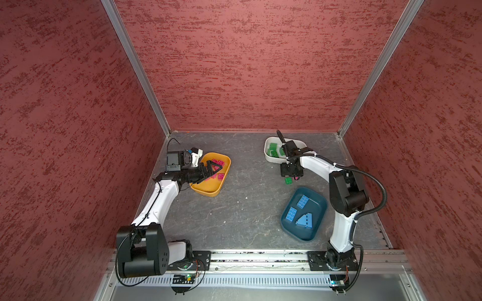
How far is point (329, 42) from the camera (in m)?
0.84
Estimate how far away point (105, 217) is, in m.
0.72
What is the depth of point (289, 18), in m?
0.77
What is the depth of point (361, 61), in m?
0.92
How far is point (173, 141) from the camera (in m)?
1.20
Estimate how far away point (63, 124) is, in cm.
55.7
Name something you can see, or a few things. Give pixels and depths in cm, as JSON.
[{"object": "green long brick", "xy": [272, 152], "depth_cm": 111.8}, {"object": "aluminium front rail", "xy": [386, 260], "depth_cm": 76.8}, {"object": "teal plastic bin", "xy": [317, 204], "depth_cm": 91.5}]
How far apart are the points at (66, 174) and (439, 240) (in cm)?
126.0
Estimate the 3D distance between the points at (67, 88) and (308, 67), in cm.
97.6
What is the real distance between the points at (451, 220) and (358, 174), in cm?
37.9
